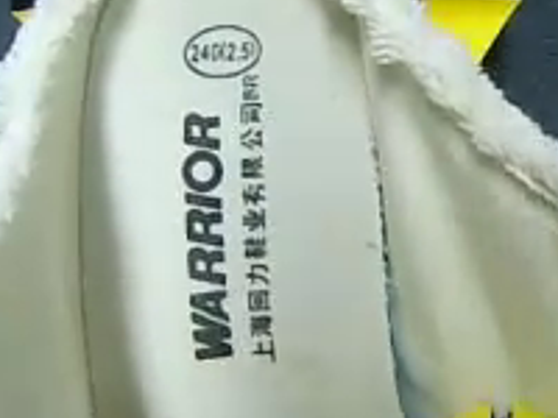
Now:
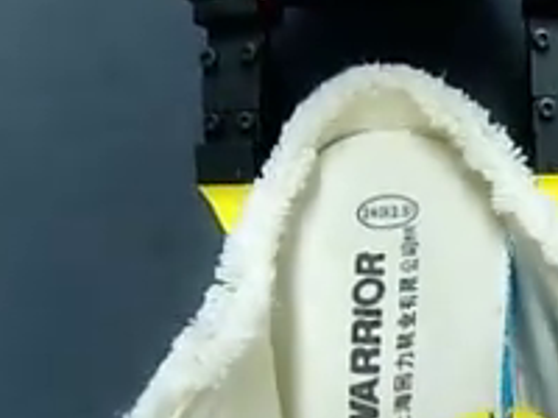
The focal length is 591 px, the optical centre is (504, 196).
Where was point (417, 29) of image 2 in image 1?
out of view
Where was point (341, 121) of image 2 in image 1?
out of view
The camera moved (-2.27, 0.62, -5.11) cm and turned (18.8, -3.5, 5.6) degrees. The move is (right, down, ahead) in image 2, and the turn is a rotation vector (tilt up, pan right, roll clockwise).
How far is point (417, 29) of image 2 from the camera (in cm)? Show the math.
In image 1: out of view, so can't triangulate
Depth ≈ 22.1 cm
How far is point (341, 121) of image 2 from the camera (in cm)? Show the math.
In image 1: out of view, so can't triangulate
Depth ≈ 16.2 cm
